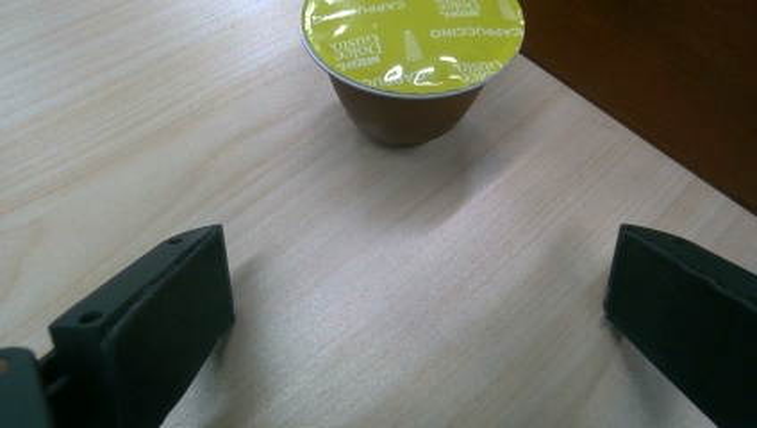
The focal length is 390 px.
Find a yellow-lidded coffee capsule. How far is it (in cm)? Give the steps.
Position in the image: (413, 49)
Edge pixels: (309, 49), (518, 49)
Apparent size = 518 - 309 = 209 px
Real size ≈ 4.8 cm
Distance from the camera = focal length * real size / apparent size = 390 * 4.8 / 209 = 9.0 cm
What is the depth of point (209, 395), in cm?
9.2
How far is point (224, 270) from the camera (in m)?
0.08
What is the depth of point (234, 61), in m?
0.14
